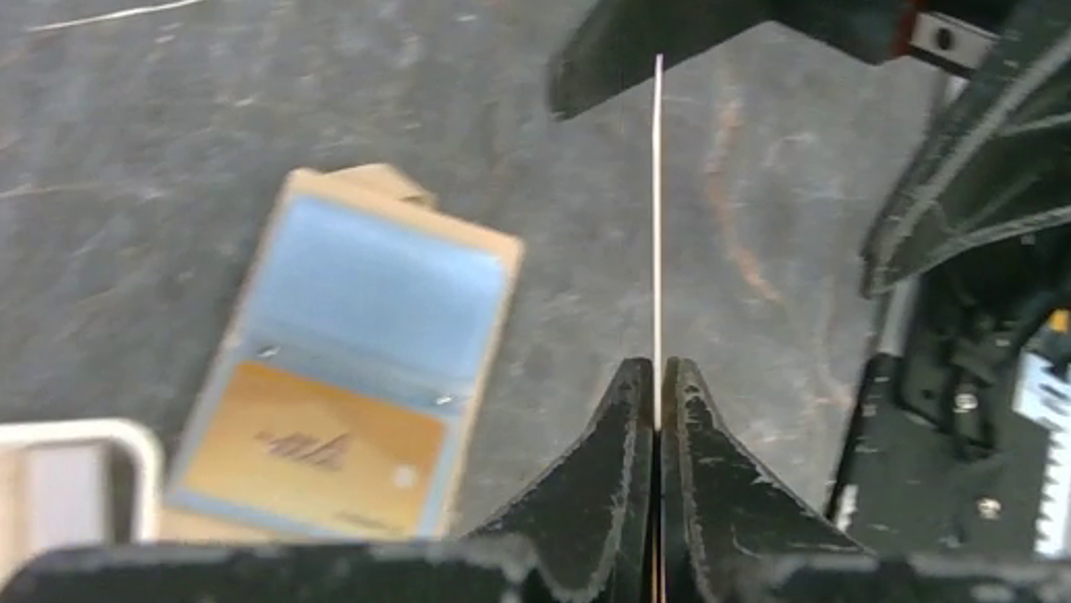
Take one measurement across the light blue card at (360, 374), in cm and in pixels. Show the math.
Real size ≈ 10.3 cm
Edges: (224, 335), (476, 408)
Size in pixels = √((476 − 224)² + (408 − 335)²) = 262 px
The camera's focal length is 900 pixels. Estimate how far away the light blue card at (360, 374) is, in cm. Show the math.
Depth = focal length × real size / size in pixels = 900 × 10.3 / 262 = 35.4 cm
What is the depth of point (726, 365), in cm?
43.9
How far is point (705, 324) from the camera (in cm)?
44.3
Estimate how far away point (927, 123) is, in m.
0.561
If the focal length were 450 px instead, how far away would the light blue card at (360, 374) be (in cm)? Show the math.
Depth = focal length × real size / size in pixels = 450 × 10.3 / 262 = 17.7 cm
